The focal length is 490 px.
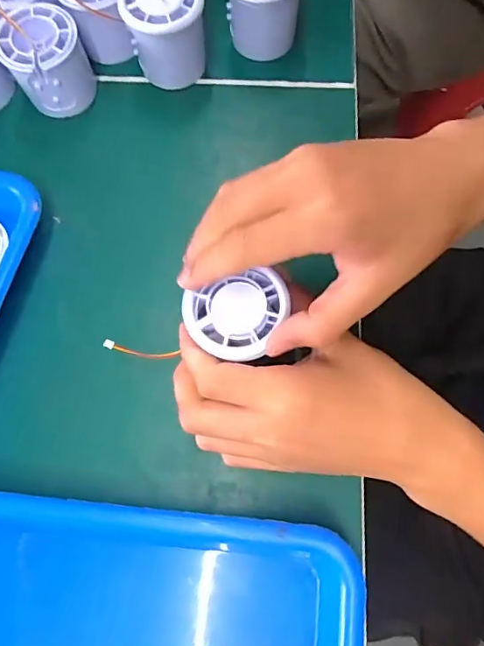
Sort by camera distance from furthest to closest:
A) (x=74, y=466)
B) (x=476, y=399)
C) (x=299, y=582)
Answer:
(x=476, y=399)
(x=74, y=466)
(x=299, y=582)

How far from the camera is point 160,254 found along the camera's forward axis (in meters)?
0.35

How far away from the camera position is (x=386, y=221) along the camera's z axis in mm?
213

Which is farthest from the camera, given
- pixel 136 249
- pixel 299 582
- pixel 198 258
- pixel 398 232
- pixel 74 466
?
pixel 136 249

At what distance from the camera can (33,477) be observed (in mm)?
310

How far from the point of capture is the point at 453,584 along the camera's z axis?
0.45 meters

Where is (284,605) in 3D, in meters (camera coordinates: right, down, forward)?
(0.024, 0.160, 0.281)

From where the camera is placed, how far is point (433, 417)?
0.25 metres

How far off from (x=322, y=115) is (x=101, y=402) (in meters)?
0.27

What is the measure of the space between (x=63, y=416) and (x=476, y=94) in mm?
805

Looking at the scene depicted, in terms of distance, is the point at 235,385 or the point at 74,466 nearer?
the point at 235,385

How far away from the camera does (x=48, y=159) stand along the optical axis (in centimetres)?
36.3

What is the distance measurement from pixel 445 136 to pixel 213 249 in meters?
0.13

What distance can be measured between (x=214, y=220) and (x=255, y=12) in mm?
193

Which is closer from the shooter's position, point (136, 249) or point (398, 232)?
point (398, 232)

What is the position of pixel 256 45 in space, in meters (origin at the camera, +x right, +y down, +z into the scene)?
(0.011, -0.211, 0.367)

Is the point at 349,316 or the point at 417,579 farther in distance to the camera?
the point at 417,579

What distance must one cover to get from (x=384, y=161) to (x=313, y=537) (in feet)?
0.64

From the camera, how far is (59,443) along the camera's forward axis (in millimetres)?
319

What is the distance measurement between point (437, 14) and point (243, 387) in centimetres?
62.3

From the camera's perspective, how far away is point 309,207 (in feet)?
0.69

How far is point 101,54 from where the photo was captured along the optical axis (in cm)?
37.1

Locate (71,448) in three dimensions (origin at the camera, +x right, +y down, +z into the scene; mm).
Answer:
(-109, 80, 318)
